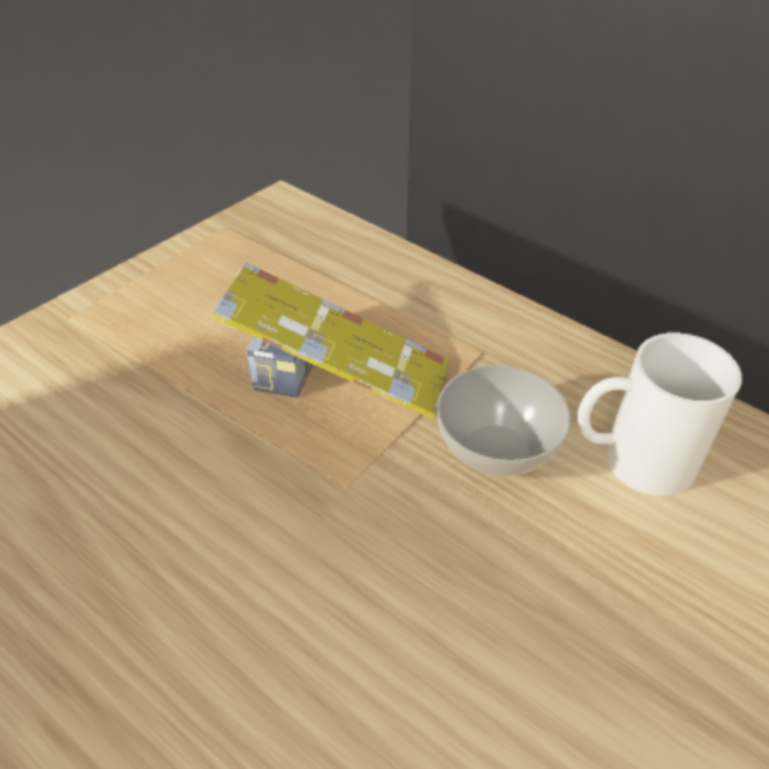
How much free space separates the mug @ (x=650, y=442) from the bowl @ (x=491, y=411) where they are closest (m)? 0.007
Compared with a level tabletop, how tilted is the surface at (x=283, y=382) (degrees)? 90
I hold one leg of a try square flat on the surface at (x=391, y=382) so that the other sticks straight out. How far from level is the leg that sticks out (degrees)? 68
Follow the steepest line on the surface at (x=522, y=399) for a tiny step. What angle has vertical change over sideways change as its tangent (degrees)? 60
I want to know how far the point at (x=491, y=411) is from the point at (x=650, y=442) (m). 0.148
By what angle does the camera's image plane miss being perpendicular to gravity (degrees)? 46
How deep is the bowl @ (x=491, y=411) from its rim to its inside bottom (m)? 0.049
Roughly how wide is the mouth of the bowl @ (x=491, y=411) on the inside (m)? 0.109
